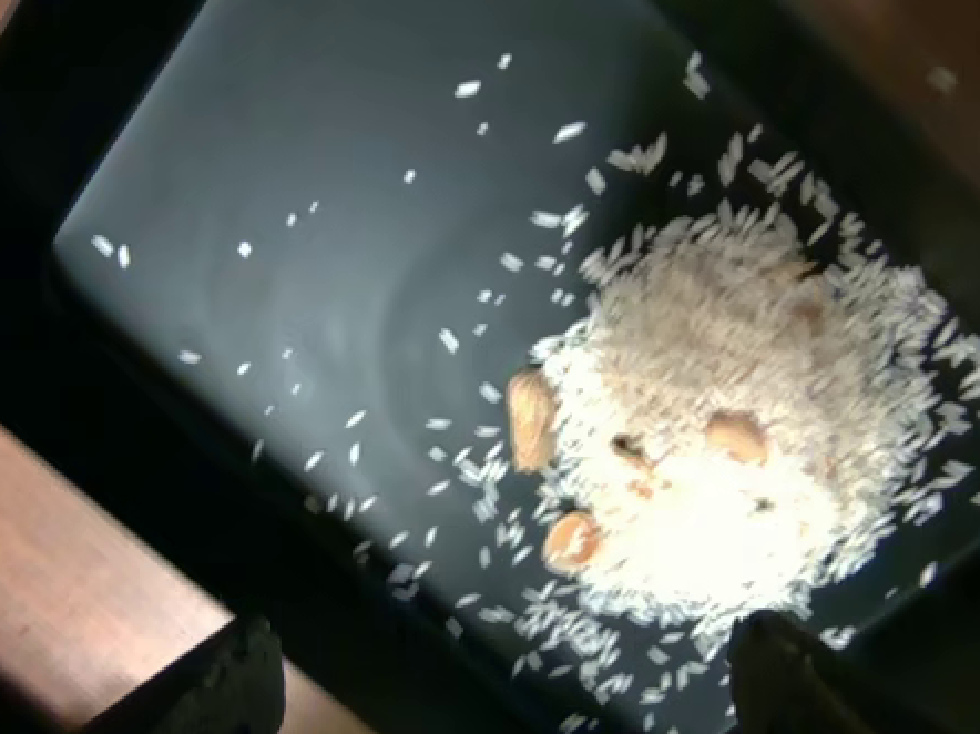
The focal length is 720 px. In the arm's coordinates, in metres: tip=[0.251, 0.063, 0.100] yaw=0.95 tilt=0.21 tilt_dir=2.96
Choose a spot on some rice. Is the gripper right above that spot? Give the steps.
Rice: at (739, 462)
Spot straight below the gripper: (532, 417)
Error right in the image ≈ 0.054 m
Error up in the image ≈ -0.007 m
Image right, in the arm's axes = (cos(yaw), sin(yaw)) = (cos(0.95), sin(0.95)) = (0.582, 0.813)
Image up, in the arm's axes = (-sin(yaw), cos(yaw)) = (-0.813, 0.582)
Move = error right · image right + error up · image up = 0.054 · (0.582, 0.813) + (-0.007) · (-0.813, 0.582) = (0.037, 0.040) m
New position = tip + move = (0.251, 0.063) + (0.037, 0.040) = (0.288, 0.103) m
Distance to move = √(0.037² + 0.040²) = 0.054 m
Lined up (within 0.02 m)? 0.054 ≥ 0.02, so no
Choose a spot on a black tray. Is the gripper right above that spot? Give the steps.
Black tray: at (229, 262)
Spot straight below the gripper: (532, 417)
Error right in the image ≈ -0.084 m
Error up in the image ≈ 0.041 m
Image right, in the arm's axes = (cos(yaw), sin(yaw)) = (cos(0.95), sin(0.95)) = (0.582, 0.813)
Image up, in the arm's axes = (-sin(yaw), cos(yaw)) = (-0.813, 0.582)
Move = error right · image right + error up · image up = -0.084 · (0.582, 0.813) + 0.041 · (-0.813, 0.582) = (-0.082, -0.044) m
New position = tip + move = (0.251, 0.063) + (-0.082, -0.044) = (0.169, 0.019) m
Distance to move = √((-0.082)² + (-0.044)²) = 0.093 m
Lined up (within 0.02 m)? 0.093 ≥ 0.02, so no
